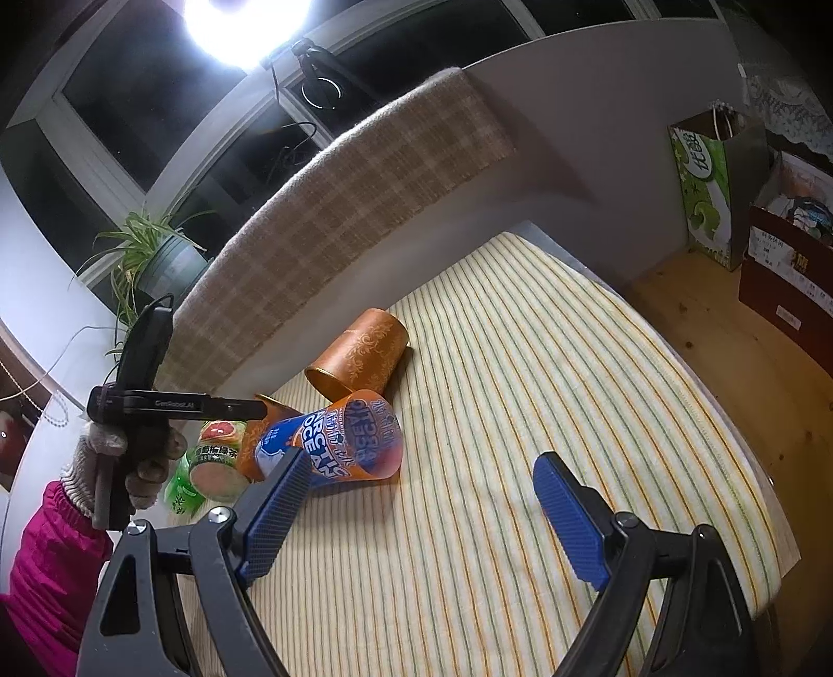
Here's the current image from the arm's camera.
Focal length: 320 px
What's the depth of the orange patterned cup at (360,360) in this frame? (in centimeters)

26.3

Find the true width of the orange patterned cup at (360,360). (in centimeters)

5.9

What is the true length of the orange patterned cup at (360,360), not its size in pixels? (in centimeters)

10.1

